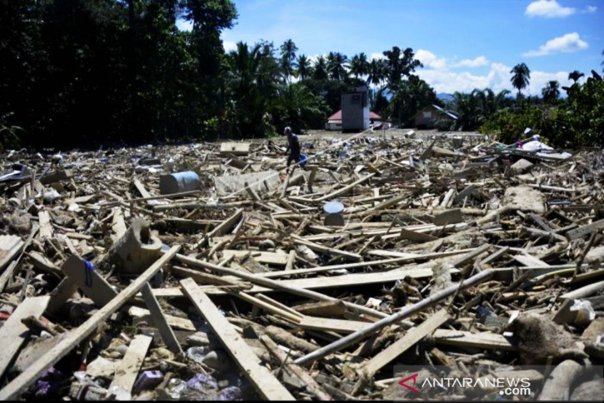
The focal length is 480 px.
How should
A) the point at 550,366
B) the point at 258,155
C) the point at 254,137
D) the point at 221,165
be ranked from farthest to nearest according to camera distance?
the point at 254,137
the point at 258,155
the point at 221,165
the point at 550,366

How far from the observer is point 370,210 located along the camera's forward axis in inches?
316

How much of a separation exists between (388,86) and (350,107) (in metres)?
37.9

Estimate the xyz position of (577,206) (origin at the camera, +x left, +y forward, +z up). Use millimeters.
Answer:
(-4061, 7043, -71)

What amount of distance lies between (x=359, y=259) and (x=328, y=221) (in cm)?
179

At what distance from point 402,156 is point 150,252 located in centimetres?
1019

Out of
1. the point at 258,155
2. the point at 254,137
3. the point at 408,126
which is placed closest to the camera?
the point at 258,155

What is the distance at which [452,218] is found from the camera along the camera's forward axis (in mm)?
6961

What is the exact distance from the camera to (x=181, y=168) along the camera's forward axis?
12672mm

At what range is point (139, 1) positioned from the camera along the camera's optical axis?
1140 inches

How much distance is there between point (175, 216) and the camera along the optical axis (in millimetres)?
7703

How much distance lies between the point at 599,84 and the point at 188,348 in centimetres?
1773

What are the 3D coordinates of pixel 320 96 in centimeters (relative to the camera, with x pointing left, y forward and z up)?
(-233, 5888, 1295)

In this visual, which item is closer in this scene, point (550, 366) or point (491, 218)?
point (550, 366)

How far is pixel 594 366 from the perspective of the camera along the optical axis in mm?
3115

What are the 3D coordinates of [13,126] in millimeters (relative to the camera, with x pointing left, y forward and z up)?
(12944, 21391, 3374)

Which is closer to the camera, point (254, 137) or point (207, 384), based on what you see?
point (207, 384)

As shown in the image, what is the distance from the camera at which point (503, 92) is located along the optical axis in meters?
56.5

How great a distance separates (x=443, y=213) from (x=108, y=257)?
14.9 feet

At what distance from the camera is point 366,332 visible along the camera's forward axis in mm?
3561

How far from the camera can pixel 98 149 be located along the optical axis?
23516 mm

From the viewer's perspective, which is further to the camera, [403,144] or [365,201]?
[403,144]

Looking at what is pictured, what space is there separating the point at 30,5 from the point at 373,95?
191ft
